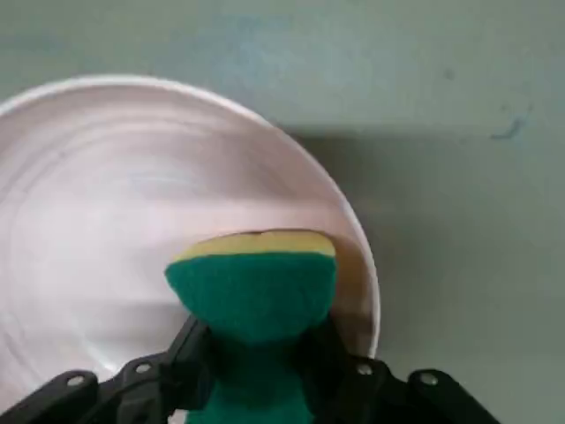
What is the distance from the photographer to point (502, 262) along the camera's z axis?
6.21 inches

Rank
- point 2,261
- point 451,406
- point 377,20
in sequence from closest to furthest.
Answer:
point 451,406 < point 377,20 < point 2,261

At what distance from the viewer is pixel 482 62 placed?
0.451 feet

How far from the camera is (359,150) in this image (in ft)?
0.486

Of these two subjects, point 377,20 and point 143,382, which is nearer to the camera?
point 143,382

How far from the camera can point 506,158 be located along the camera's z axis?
146mm

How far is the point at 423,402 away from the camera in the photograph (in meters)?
0.089

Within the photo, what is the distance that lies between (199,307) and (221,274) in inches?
0.59

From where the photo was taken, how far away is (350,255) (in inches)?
5.61

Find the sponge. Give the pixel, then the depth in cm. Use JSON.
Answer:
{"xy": [253, 284], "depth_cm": 12.4}

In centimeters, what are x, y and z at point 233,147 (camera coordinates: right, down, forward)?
(-2.2, -2.9, 14.2)

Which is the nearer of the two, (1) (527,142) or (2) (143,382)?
(2) (143,382)

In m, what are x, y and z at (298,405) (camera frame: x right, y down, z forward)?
(0.005, 0.072, 0.129)

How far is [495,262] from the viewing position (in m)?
0.158

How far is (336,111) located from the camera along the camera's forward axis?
0.144 metres

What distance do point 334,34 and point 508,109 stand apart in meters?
0.079

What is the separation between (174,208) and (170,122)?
0.038 meters

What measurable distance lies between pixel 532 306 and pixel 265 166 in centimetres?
14.4
